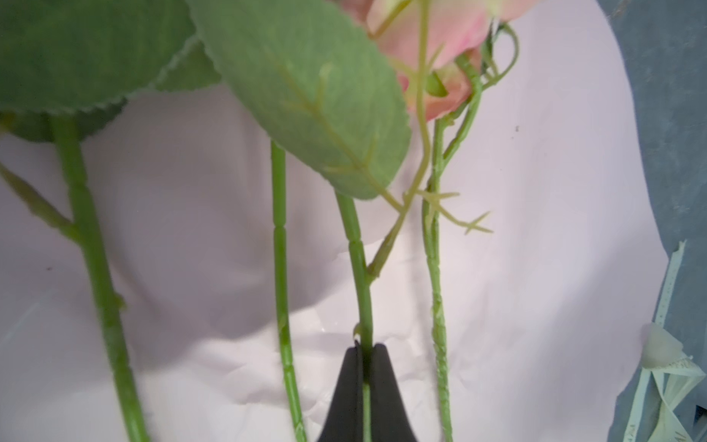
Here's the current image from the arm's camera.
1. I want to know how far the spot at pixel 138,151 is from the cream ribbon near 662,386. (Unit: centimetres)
Straight-line distance, the spot at pixel 138,151 to the cream ribbon near 662,386: 51.4 cm.
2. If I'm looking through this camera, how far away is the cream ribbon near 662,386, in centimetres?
Along the camera's viewing axis, the cream ribbon near 662,386 is 28.9 cm out.
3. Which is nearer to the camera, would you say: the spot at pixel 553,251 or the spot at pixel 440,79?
When the spot at pixel 553,251 and the spot at pixel 440,79 are compared by distance to the camera, the closer is the spot at pixel 440,79.
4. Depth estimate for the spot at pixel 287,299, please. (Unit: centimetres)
From the lens, the spot at pixel 287,299 is about 10.8 cm away.
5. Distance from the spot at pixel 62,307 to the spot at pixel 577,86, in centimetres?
Straight-line distance, the spot at pixel 577,86 to the spot at pixel 62,307: 27.4 cm.
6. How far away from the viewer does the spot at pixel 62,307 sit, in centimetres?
Seen from the camera, the spot at pixel 62,307 lies at a depth of 8.2 cm.
